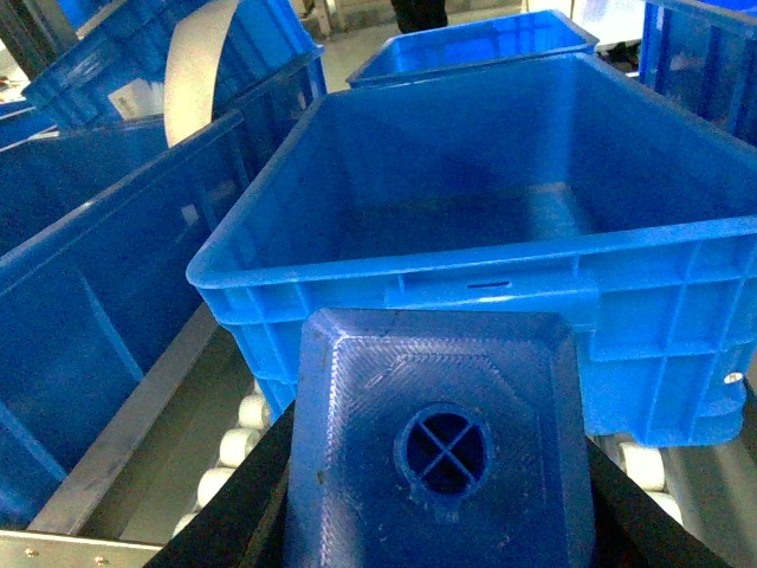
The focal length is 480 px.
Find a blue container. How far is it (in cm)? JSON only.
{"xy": [408, 58], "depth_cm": 98.3}
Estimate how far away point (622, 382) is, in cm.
27.4
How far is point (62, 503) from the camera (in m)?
0.332
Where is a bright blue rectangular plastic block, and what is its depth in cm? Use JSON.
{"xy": [440, 443], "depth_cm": 6.4}
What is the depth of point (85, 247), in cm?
37.7
